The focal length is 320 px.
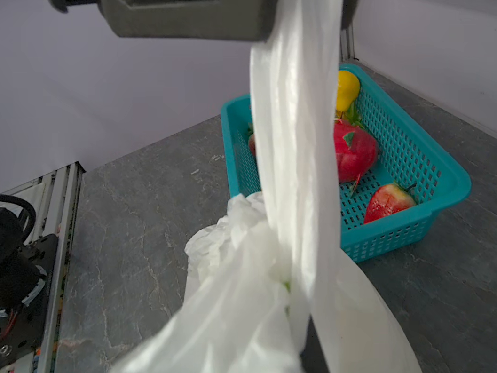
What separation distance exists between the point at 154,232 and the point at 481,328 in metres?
0.471

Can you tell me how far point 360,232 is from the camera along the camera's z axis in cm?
31.7

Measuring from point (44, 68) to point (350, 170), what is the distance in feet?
2.005

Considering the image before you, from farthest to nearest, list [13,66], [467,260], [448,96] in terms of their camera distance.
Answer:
1. [13,66]
2. [448,96]
3. [467,260]

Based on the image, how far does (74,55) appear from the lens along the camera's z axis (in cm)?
65.1

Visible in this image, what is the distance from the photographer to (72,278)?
547mm

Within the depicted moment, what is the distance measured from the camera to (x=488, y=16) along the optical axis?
16.97 inches

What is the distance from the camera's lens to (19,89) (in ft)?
2.181

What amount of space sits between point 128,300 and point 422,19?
2.222ft

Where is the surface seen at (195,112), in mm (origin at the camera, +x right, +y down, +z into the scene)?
(-126, -174, 790)

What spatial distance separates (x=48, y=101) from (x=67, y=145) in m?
0.102

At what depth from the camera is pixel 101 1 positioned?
0.110 m

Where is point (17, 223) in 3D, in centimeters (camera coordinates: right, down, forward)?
(-31.1, 4.3, 48.7)

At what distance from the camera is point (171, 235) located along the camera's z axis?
54.7cm

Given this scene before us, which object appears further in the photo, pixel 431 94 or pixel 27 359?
pixel 431 94

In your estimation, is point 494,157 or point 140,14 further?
point 494,157

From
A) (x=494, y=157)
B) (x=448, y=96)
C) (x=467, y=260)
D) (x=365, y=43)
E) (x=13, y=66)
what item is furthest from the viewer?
(x=365, y=43)

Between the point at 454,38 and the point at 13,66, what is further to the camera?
the point at 13,66

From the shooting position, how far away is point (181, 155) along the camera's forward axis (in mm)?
700

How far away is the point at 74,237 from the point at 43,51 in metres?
0.335

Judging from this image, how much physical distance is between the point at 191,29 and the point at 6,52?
705 mm

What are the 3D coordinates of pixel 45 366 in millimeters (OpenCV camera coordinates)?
(-249, 206, 460)

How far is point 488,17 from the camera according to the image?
43.2cm
